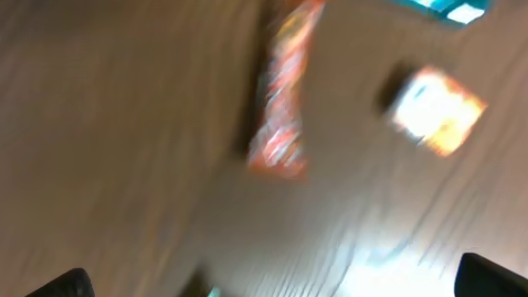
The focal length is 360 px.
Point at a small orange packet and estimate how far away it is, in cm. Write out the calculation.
Location: (433, 109)
Endpoints: (404, 88), (468, 133)
Apparent span = sqrt((468 - 404)**2 + (133 - 88)**2) = 78 px
True span ~ 7.7 cm
Distance = focal length * true span / apparent span = 360 * 7.7 / 78 = 35.5 cm
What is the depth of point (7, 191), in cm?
31.6
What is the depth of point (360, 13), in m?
0.356
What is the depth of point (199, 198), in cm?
34.0
